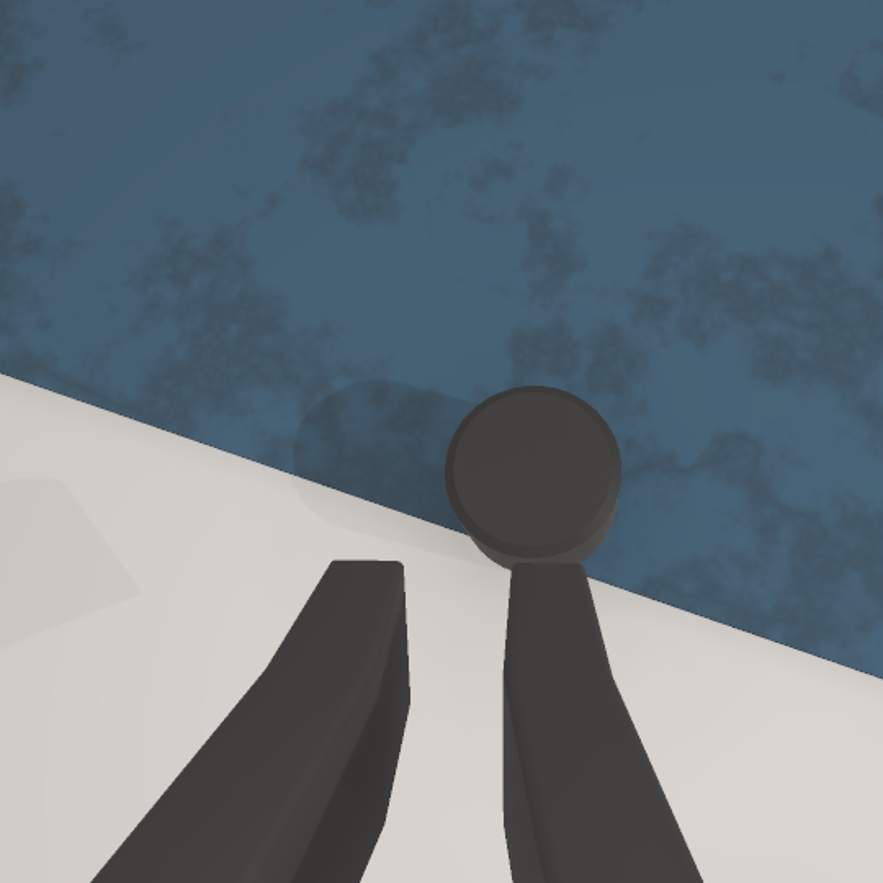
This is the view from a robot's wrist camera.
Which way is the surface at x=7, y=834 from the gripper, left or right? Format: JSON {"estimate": "left"}
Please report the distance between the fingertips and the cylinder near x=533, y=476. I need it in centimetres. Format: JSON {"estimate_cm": 4.4}
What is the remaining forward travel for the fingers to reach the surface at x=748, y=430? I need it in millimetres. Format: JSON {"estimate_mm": 68}
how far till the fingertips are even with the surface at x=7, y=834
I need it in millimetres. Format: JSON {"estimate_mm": 30}
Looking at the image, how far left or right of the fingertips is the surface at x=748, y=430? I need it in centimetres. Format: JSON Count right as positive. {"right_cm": 4.3}
